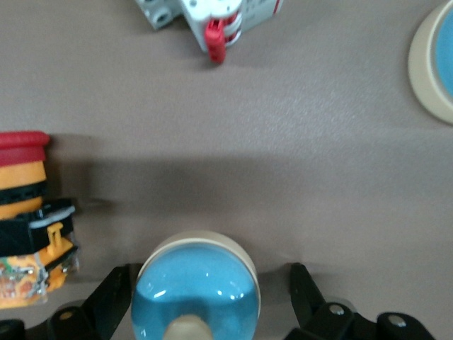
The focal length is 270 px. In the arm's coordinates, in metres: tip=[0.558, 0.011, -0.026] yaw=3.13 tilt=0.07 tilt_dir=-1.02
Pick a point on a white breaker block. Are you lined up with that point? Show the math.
White breaker block: pixel (199, 12)
Spot straight below the gripper: (210, 270)
Error right in the picture ≈ 0.004 m
Error up in the picture ≈ 0.124 m
Picture right, in the arm's axes = (cos(yaw), sin(yaw)) = (cos(3.13), sin(3.13)) = (-1.000, 0.012)
Picture up, in the arm's axes = (-sin(yaw), cos(yaw)) = (-0.012, -1.000)
Move = error right * picture right + error up * picture up = 0.004 * (-1.000, 0.012) + 0.124 * (-0.012, -1.000) = (-0.005, -0.124) m
Target = tip + move = (0.558, 0.011) + (-0.005, -0.124) = (0.553, -0.113) m
Length of the move = sqrt((-0.005)^2 + (-0.124)^2) = 0.124 m
Lined up (within 0.02 m)? 0.124 >= 0.02, so no
